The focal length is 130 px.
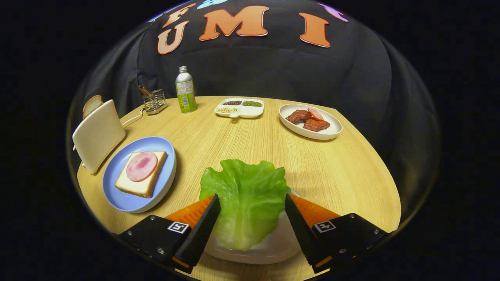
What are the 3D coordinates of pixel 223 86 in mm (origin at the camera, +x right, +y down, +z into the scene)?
(-168, -378, 631)

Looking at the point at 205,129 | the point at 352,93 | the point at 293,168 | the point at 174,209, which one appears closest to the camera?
the point at 174,209

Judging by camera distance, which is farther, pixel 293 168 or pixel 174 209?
pixel 293 168

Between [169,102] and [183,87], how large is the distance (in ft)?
1.109

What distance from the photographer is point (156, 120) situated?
38.0 cm

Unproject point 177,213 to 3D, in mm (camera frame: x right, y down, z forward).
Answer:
(-70, 72, 87)

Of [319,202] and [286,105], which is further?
[286,105]

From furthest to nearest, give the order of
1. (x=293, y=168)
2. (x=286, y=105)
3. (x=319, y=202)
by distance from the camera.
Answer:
(x=286, y=105), (x=293, y=168), (x=319, y=202)

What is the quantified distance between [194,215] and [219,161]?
0.152 meters

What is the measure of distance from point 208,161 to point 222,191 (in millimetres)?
104

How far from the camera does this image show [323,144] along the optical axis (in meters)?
0.291

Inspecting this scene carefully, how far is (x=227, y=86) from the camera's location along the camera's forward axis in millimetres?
627

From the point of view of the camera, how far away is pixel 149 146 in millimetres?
230

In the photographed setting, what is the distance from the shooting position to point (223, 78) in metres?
0.597

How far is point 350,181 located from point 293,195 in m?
0.159

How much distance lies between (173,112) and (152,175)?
38.0 centimetres

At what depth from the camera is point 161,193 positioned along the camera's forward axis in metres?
0.136

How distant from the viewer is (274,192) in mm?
148

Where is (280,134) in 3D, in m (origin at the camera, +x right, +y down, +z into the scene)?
(0.071, -0.033, 0.322)

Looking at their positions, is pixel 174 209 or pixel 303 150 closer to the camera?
pixel 174 209

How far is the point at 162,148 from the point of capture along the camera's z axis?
231 millimetres

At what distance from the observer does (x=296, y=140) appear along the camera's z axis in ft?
0.989

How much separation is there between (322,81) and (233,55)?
482mm
